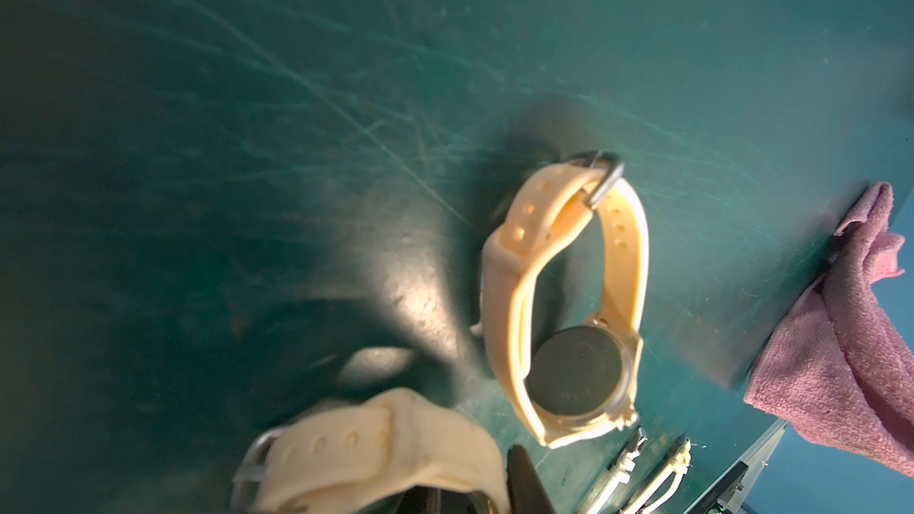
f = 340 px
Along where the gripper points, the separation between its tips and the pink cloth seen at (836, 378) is 4.9 inches.
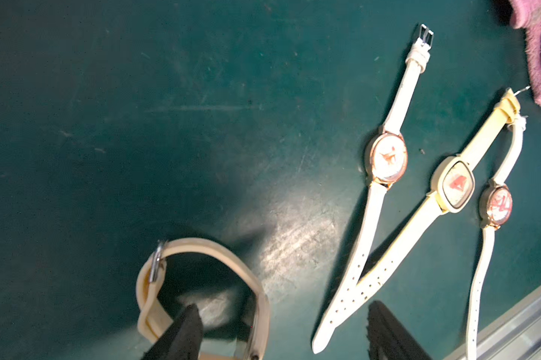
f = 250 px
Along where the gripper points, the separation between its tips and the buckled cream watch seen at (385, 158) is 3.1 inches.
